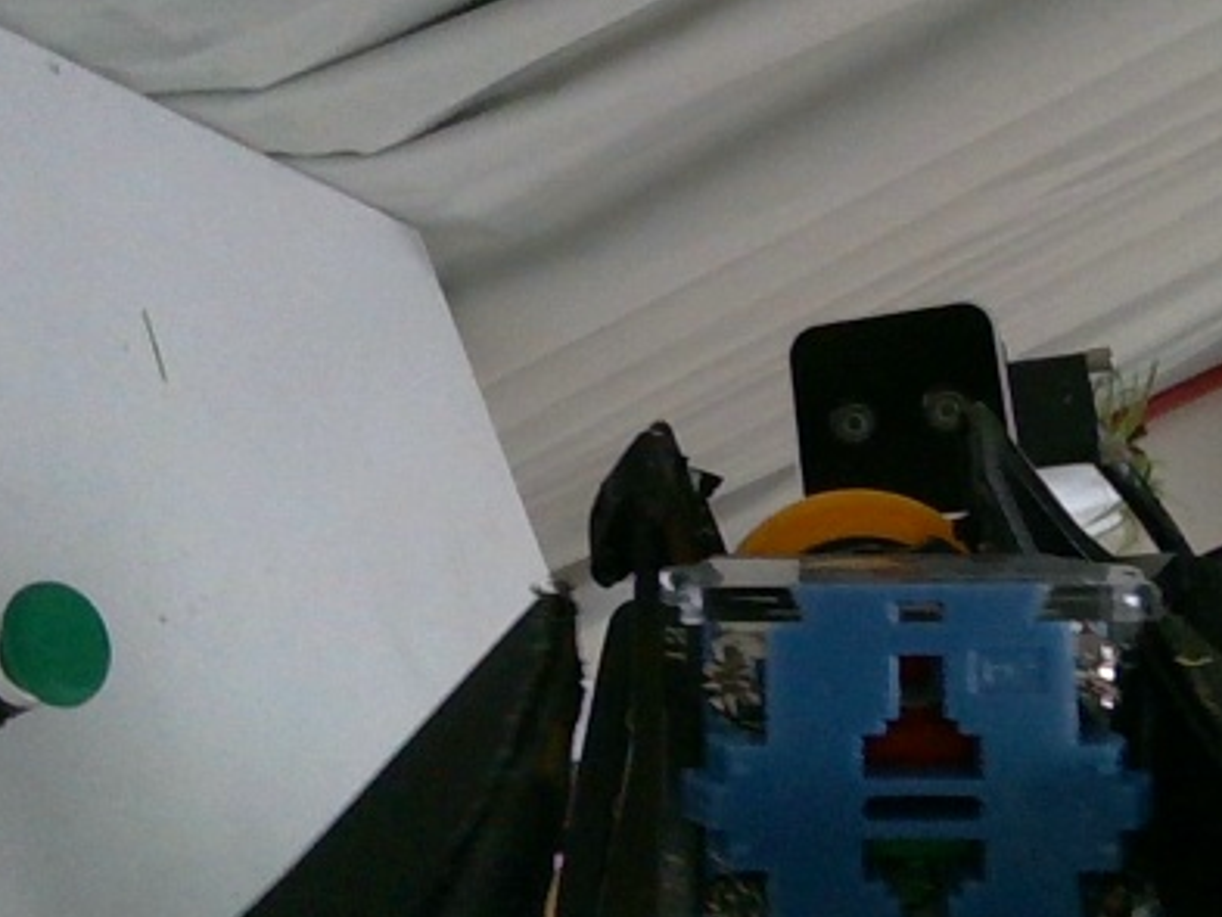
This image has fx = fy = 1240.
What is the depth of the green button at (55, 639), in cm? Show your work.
Real size ≈ 3.5 cm
Endpoints: (55, 582), (55, 704)
Size in the image = 704 − 582 = 122 px
Depth = focal length × real size / size in the image = 1240 × 3.5 / 122 = 35.6 cm
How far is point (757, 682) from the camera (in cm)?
8.7
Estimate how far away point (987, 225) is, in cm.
128.7
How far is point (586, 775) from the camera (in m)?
0.099
